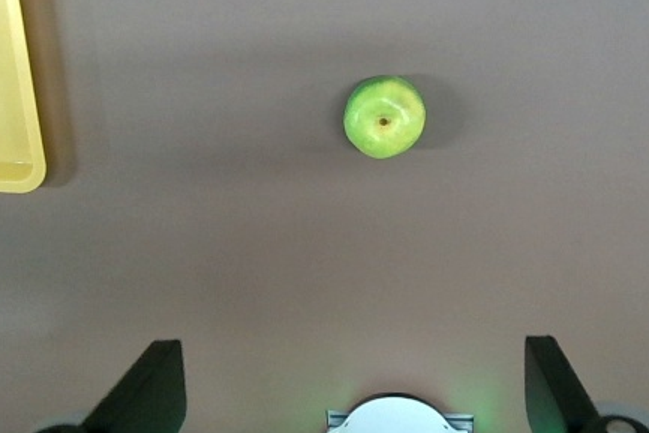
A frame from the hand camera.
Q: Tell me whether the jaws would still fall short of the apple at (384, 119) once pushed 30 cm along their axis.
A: yes
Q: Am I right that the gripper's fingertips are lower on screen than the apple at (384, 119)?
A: yes
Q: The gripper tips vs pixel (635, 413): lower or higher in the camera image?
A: higher
